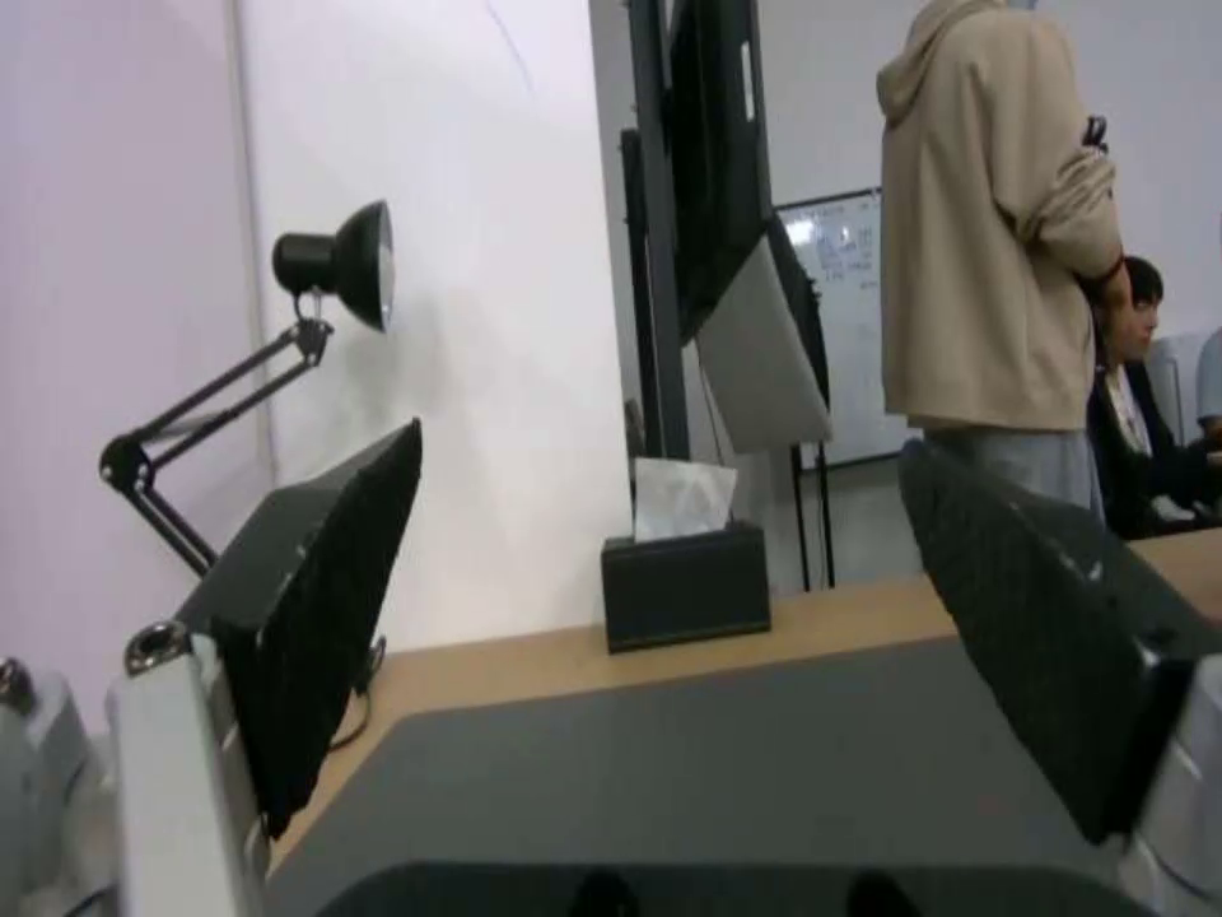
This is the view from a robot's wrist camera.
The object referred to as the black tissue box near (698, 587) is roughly 7.6 inches long.
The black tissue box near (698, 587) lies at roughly 29.1 inches from the camera.
